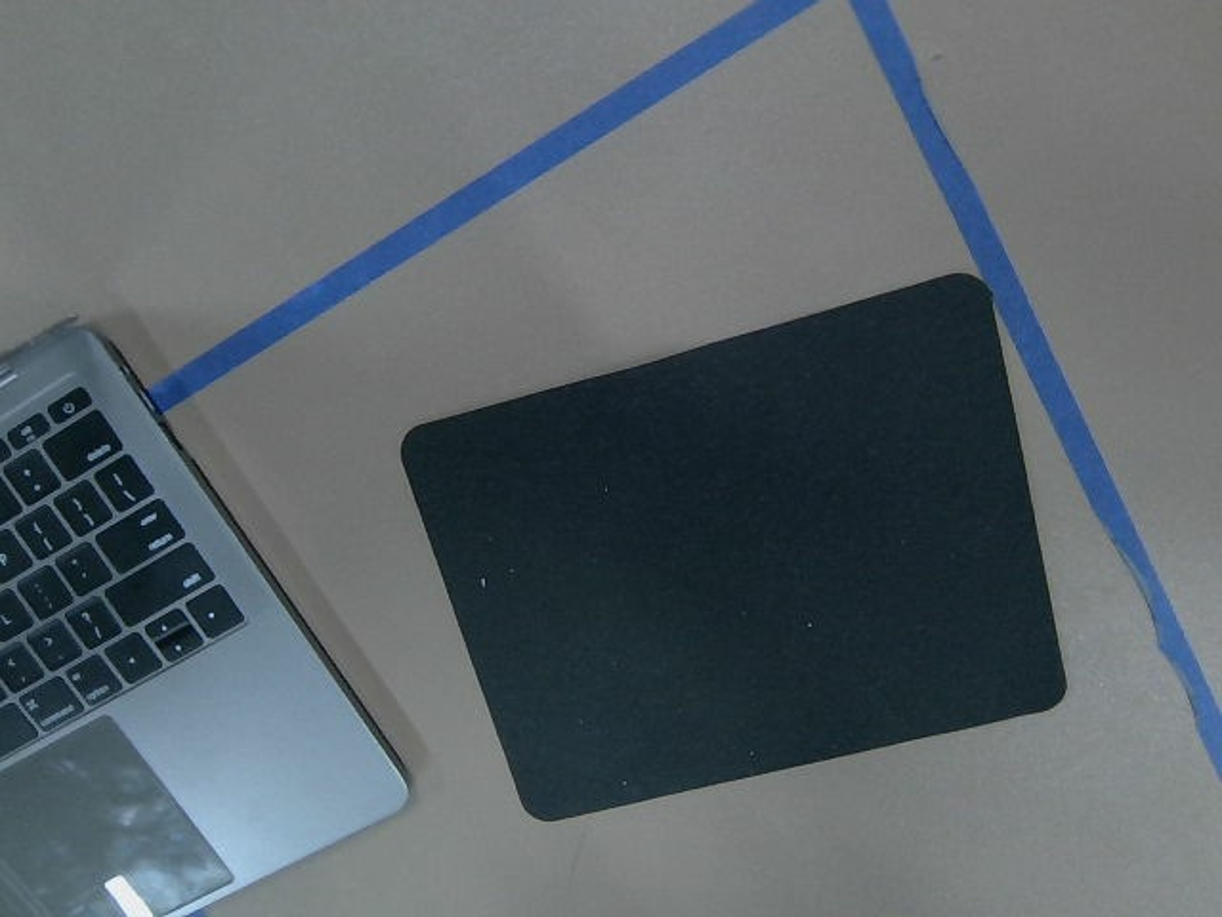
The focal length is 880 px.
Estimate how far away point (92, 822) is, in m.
0.351
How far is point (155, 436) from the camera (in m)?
0.310
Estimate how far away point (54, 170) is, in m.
0.295
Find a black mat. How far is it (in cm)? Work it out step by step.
Pixel: (745, 545)
Edge pixels: (462, 627), (1028, 485)
Size in pixels = sqrt((1028 - 462)**2 + (627 - 485)**2) = 584 px
True size ~ 20.8 cm
Depth = focal length * true size / size in pixels = 880 * 20.8 / 584 = 31.3 cm
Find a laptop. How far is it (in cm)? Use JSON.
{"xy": [134, 669], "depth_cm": 33.3}
